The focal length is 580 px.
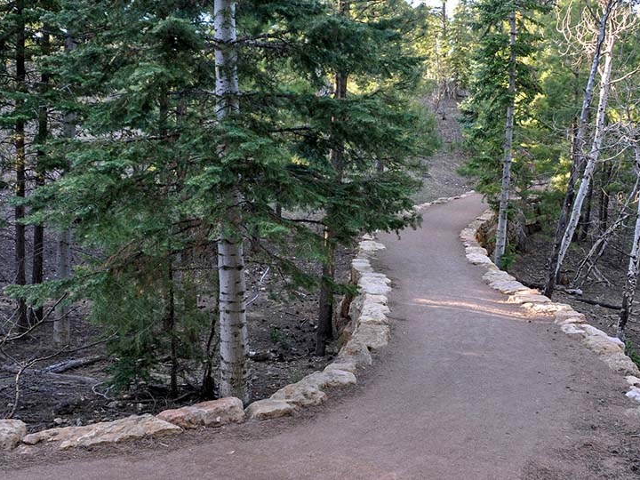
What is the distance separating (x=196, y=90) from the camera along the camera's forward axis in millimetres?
6825

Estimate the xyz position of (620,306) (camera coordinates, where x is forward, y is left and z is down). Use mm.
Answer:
(16002, -8533, 1883)

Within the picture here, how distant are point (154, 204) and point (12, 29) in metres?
7.46

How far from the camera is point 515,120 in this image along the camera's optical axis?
15.8 m

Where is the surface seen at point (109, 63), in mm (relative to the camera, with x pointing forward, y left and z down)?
(6223, 2208, -1859)

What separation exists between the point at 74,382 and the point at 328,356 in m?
4.67

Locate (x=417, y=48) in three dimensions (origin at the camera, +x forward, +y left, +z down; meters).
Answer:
(35.31, -6.00, -11.80)

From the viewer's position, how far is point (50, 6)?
36.0ft

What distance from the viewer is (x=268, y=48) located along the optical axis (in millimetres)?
6947

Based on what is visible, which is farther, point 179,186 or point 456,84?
point 456,84

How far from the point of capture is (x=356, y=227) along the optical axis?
259 inches

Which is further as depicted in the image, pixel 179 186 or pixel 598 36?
pixel 598 36

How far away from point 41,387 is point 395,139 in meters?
6.15

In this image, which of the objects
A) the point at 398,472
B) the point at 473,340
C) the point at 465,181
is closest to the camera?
the point at 398,472

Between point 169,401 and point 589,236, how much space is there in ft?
63.3

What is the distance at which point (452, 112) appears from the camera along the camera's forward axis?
4196cm

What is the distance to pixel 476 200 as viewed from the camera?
26111 millimetres

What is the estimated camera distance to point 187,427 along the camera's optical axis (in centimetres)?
577

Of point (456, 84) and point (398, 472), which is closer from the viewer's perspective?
point (398, 472)

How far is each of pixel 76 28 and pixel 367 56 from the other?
347 cm

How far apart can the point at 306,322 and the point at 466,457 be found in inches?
376

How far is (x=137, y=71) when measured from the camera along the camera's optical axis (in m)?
5.13

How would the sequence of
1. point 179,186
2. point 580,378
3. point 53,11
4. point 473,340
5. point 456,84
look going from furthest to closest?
point 456,84
point 53,11
point 473,340
point 580,378
point 179,186
